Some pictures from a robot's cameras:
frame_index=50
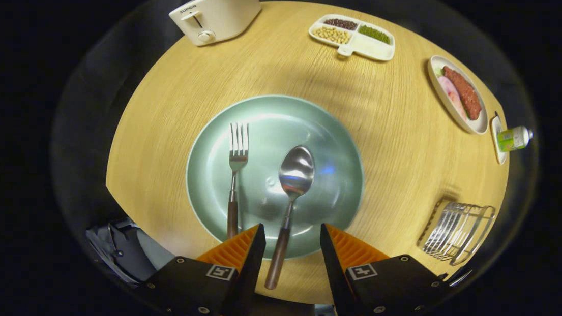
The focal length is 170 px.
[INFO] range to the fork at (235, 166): 20.1 cm
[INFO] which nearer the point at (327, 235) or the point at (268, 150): the point at (327, 235)
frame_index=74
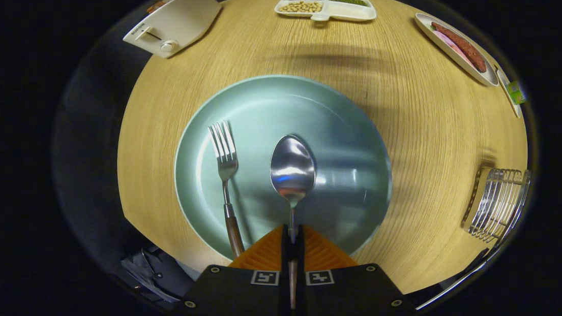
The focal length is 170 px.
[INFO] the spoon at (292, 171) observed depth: 14.8 cm
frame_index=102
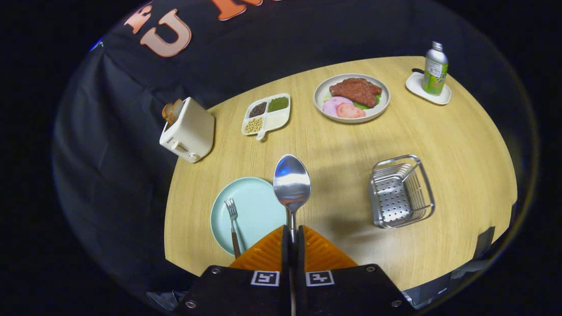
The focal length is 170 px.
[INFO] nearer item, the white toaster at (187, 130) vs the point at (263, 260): the point at (263, 260)
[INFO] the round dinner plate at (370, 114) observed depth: 34.6 cm
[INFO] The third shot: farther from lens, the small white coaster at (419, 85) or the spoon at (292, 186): the small white coaster
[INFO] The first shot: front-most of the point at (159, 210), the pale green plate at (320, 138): the pale green plate at (320, 138)
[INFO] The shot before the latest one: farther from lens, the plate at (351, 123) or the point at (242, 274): the plate at (351, 123)
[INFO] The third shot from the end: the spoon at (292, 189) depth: 18.8 cm
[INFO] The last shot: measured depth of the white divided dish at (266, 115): 49.2 cm
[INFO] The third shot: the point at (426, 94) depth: 29.3 cm
